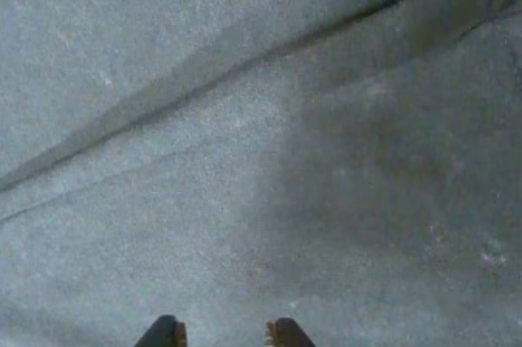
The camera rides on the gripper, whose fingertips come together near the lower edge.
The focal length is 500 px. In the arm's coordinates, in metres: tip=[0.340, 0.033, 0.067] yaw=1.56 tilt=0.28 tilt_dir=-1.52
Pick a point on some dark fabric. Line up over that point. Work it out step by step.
Dark fabric: at (380, 175)
Where the gripper would land: (290, 173)
Error right in the picture ≈ 0.027 m
Error up in the picture ≈ 0.003 m
Picture right, in the arm's axes = (cos(yaw), sin(yaw)) = (cos(1.56), sin(1.56)) = (0.011, 1.000)
Picture up, in the arm's axes = (-sin(yaw), cos(yaw)) = (-1.000, 0.011)
Move = error right * picture right + error up * picture up = 0.027 * (0.011, 1.000) + 0.003 * (-1.000, 0.011) = (-0.003, 0.027) m
New position = tip + move = (0.340, 0.033) + (-0.003, 0.027) = (0.337, 0.060) m
Length of the move = sqrt((-0.003)^2 + 0.027^2) = 0.027 m
Lined up already (within 0.02 m)? 0.027 >= 0.02, so no
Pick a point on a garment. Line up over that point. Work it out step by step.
Garment: at (236, 106)
Where the gripper would land: (290, 173)
Error right in the picture ≈ -0.018 m
Error up in the picture ≈ 0.021 m
Picture right, in the arm's axes = (cos(yaw), sin(yaw)) = (cos(1.56), sin(1.56)) = (0.011, 1.000)
Picture up, in the arm's axes = (-sin(yaw), cos(yaw)) = (-1.000, 0.011)
Move = error right * picture right + error up * picture up = -0.018 * (0.011, 1.000) + 0.021 * (-1.000, 0.011) = (-0.021, -0.018) m
New position = tip + move = (0.340, 0.033) + (-0.021, -0.018) = (0.319, 0.015) m
Length of the move = sqrt((-0.021)^2 + (-0.018)^2) = 0.028 m
Lined up already (within 0.02 m)? 0.028 >= 0.02, so no
